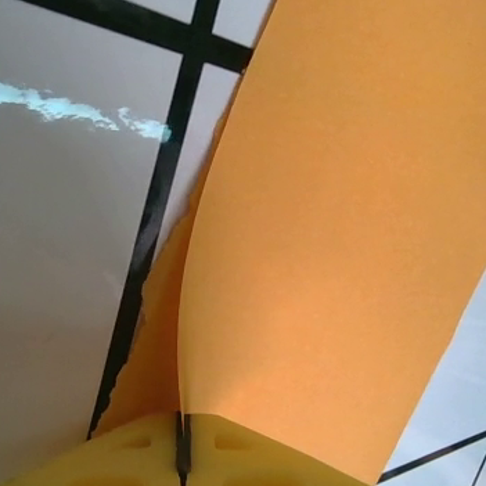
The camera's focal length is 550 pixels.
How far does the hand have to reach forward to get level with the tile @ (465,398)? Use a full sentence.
In the pointing direction, the distance still to close between the jaws and the tile @ (465,398) is 0.074 meters.

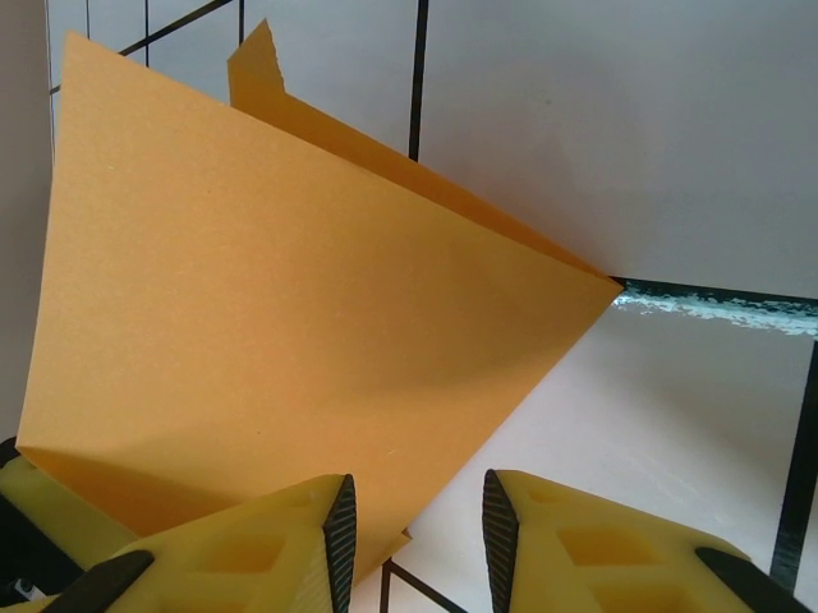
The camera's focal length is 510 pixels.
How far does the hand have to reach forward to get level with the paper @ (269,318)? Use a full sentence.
In the pointing direction, the distance still to close between the jaws and the paper @ (269,318) is 0.027 meters.

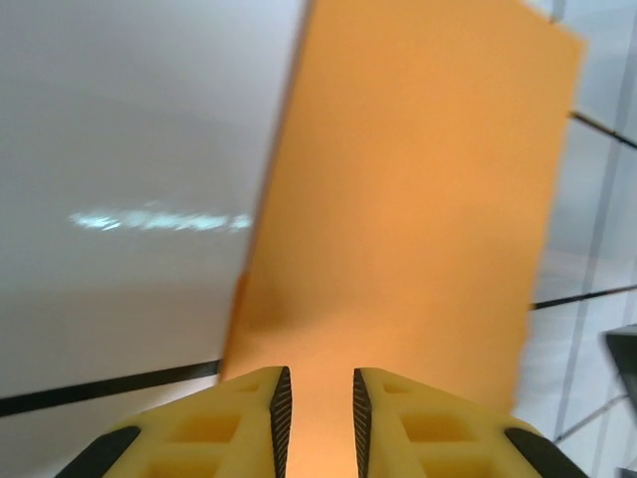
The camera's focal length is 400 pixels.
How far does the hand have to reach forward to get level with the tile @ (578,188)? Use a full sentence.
In the pointing direction, the distance still to close between the jaws and the tile @ (578,188) is 0.139 meters.

